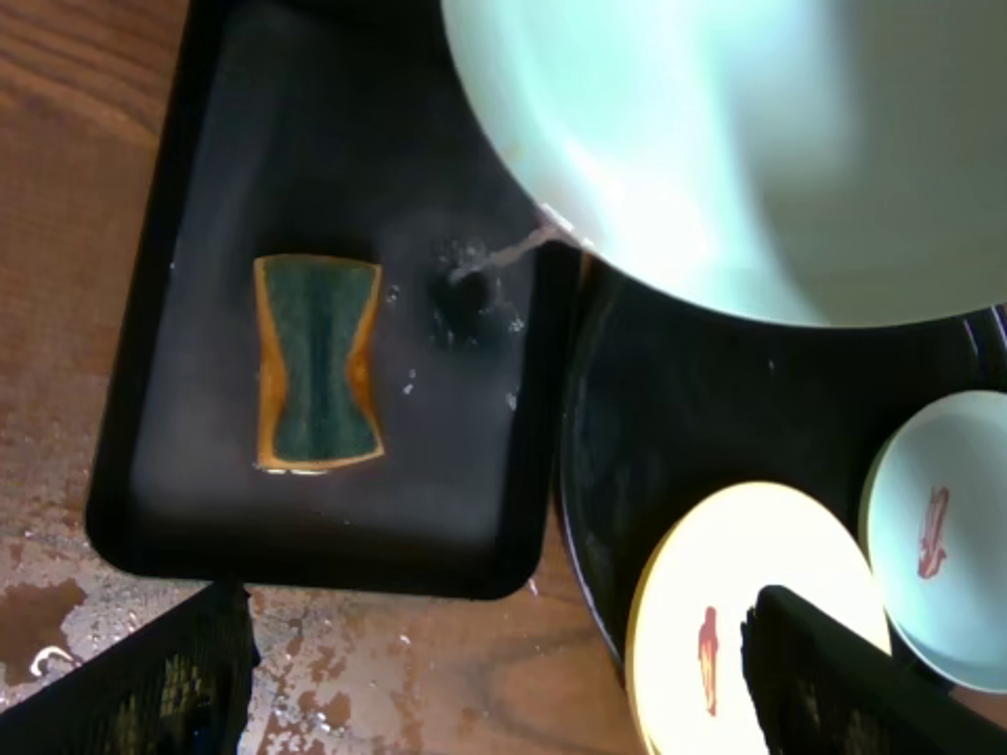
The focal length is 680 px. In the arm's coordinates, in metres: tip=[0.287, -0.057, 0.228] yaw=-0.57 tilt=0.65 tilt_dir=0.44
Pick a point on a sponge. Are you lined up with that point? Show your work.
Sponge: pixel (319, 433)
Spot straight below the gripper: (303, 489)
Gap right in the picture ≈ 0.002 m
Gap up in the picture ≈ 0.026 m
Picture right, in the arm's axes = (cos(yaw), sin(yaw)) = (cos(-0.57), sin(-0.57)) = (0.842, -0.540)
Picture up, in the arm's axes = (-sin(yaw), cos(yaw)) = (0.540, 0.842)
Move = gap right × picture right + gap up × picture up = 0.002 × (0.842, -0.540) + 0.026 × (0.540, 0.842) = (0.016, 0.021) m
Goal = tip + move = (0.287, -0.057) + (0.016, 0.021) = (0.303, -0.036) m
Distance to move = √(0.016² + 0.021²) = 0.026 m
Lined up (within 0.02 m)? 0.026 ≥ 0.02, so no
